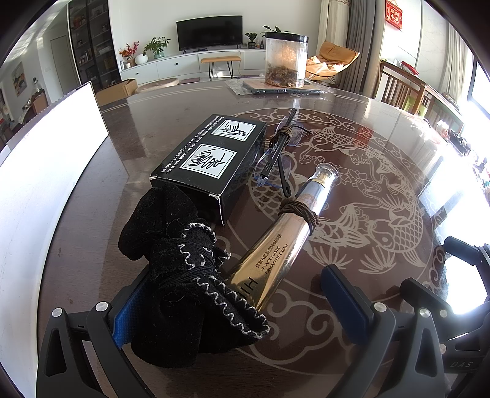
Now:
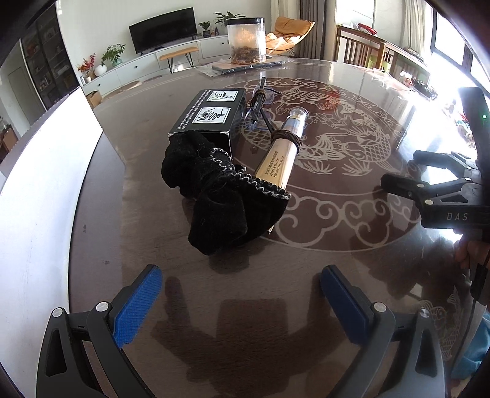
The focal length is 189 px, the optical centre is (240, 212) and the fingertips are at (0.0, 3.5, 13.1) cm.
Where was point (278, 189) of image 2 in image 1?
[256, 317]
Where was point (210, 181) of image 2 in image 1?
[168, 283]
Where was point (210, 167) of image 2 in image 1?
[170, 264]
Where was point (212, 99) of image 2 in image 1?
[218, 133]
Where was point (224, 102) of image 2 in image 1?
[232, 140]
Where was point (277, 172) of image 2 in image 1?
[272, 268]
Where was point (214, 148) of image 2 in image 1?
[191, 223]
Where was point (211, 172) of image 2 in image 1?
[170, 271]
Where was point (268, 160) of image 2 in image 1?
[265, 246]
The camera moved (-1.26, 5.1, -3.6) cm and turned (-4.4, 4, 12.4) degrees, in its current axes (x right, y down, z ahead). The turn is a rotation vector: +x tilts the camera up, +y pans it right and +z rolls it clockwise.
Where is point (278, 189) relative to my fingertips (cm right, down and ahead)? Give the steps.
Same point in image 1: (256, 317)
Lens distortion: noticeable, but triangulation still works here
With the camera's turn undone = (256, 317) rotated by (4.4, -4, -12.4) degrees = (262, 294)
Shift in y = 294 - 189 = 105 px
Pixels from centre = 294 - 212 = 82 px
Depth = (focal length * move down - pixels from centre * move ahead) / shift = (189 * 5.1 - 82 * (-3.6)) / 105 = (963.9 - (-295.2)) / 105 = 1259.1 / 105 = 12.0 cm
Right of the camera = (x - centre x) * depth / focal length = (278 - 240) * 12.0 / 189 = 2.4 cm
Down from the camera = (y - centre y) * depth / focal length = (189 - 212) * 12.0 / 189 = -1.5 cm
From the fingertips = (right, down, depth) - fingertips = (2.4, -1.5, 12.0) - (0.0, 3.5, 13.1) = (2.4, -5.0, -1.1) cm
Between the fingers? no
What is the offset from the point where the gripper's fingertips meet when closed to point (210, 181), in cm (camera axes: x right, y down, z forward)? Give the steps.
Same point in image 1: (168, 283)
Lens distortion: noticeable, but triangulation still works here
With the camera's turn undone = (168, 283) rotated by (4.4, -4, -12.4) degrees = (170, 284)
Shift in y = 284 - 181 = 103 px
Pixels from centre = 284 - 212 = 72 px
Depth = (focal length * move down - pixels from centre * move ahead) / shift = (189 * 5.1 - 72 * (-3.6)) / 103 = (963.9 - (-259.2)) / 103 = 1223.1 / 103 = 11.9 cm
Right of the camera = (x - centre x) * depth / focal length = (210 - 240) * 11.9 / 189 = -1.9 cm
Down from the camera = (y - centre y) * depth / focal length = (181 - 212) * 11.9 / 189 = -2.0 cm
From the fingertips = (right, down, depth) - fingertips = (-1.9, -2.0, 11.9) - (0.0, 3.5, 13.1) = (-1.9, -5.5, -1.2) cm
Between the fingers? no
